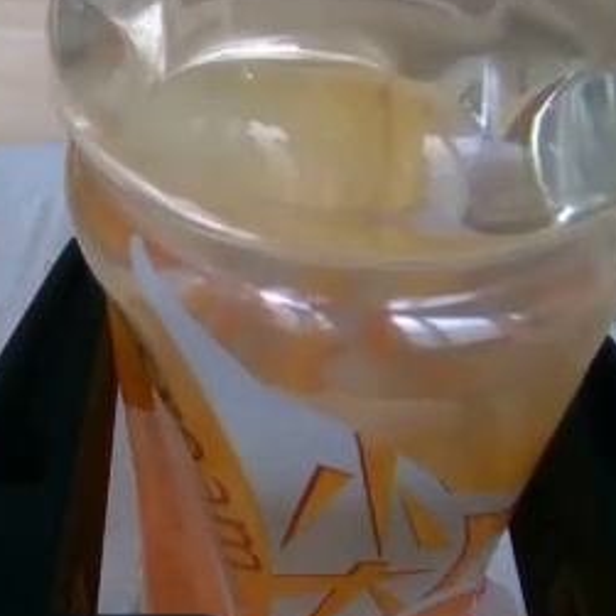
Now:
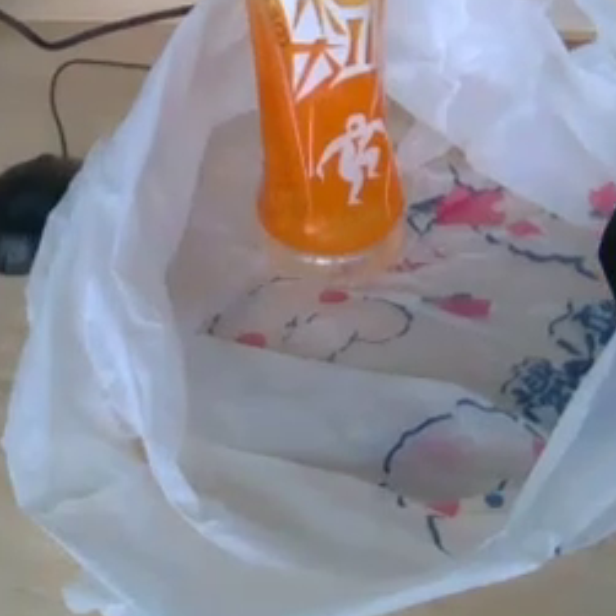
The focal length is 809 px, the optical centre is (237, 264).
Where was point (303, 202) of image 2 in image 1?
out of view
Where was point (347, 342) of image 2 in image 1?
out of view
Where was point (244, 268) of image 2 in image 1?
out of view
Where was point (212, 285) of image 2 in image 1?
out of view
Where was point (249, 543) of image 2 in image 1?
out of view
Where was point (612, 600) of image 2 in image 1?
out of view
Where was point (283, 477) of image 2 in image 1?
out of view
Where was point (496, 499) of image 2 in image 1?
out of view
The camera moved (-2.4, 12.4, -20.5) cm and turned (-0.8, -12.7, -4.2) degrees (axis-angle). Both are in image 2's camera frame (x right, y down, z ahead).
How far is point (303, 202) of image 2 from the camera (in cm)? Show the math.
Match in image 1: out of view, so can't triangulate
Estimated depth ≈ 34.6 cm
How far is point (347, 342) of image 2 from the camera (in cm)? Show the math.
Match in image 1: out of view, so can't triangulate
Estimated depth ≈ 33.5 cm
